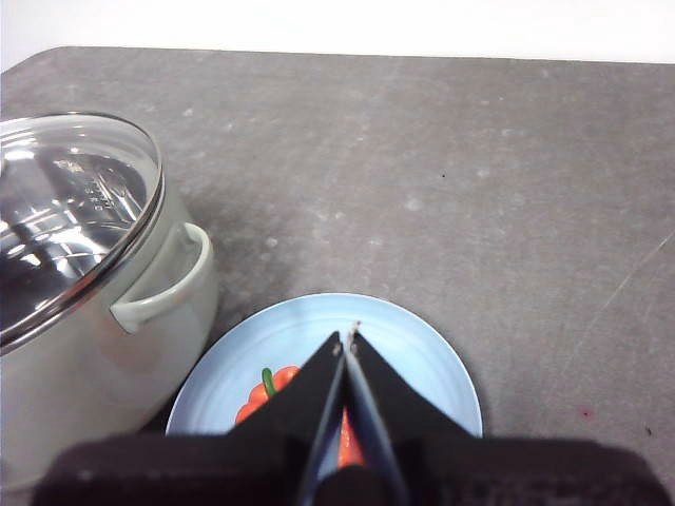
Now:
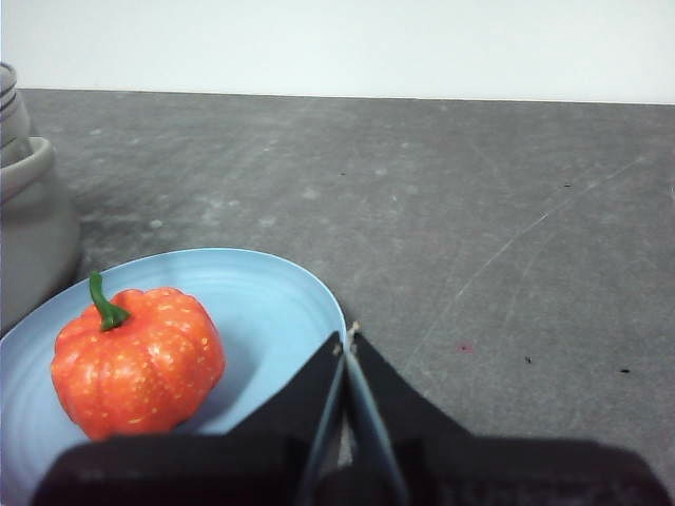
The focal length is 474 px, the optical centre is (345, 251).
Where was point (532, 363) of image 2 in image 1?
[652, 435]
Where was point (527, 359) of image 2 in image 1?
[648, 431]
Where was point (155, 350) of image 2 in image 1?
hidden
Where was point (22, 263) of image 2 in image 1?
[188, 331]
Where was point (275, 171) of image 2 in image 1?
[374, 171]
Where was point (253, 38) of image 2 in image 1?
out of view
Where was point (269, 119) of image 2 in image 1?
[357, 93]
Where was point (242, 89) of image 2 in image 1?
[322, 46]
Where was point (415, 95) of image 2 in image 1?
[511, 53]
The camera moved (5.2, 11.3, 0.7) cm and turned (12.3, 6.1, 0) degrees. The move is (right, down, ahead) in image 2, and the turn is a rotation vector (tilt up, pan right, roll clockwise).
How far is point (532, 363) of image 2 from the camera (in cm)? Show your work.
In image 1: (652, 435)
Lens distortion: small
With the camera's turn undone = (652, 435) rotated by (-12.3, -6.1, 0) degrees = (614, 548)
Disparity in y = 548 − 363 = 185 px
Pixels from centre = 548 − 251 = 297 px
Depth = (focal length × move down − pixels from centre × move ahead) / disparity = (474 × 11.3 − 297 × 0.7) / 185 = (5356.2 − 207.9) / 185 = 5148.3 / 185 = 27.8 cm
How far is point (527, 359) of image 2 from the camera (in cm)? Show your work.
In image 1: (648, 431)
Lens distortion: small
With the camera's turn undone = (648, 431) rotated by (-12.3, -6.1, 0) degrees = (609, 543)
Disparity in y = 543 − 359 = 184 px
Pixels from centre = 543 − 251 = 292 px
Depth = (focal length × move down − pixels from centre × move ahead) / disparity = (474 × 11.3 − 292 × 0.7) / 184 = (5356.2 − 204.4) / 184 = 5151.8 / 184 = 28.0 cm
